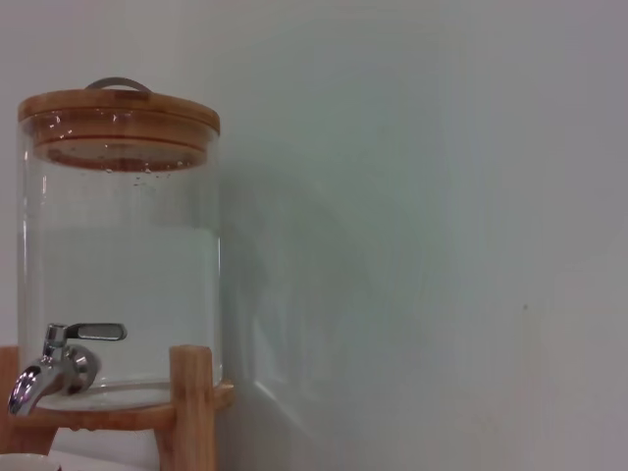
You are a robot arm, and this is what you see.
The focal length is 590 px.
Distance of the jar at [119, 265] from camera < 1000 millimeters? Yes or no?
yes
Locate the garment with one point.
This photo doesn't show any garment.
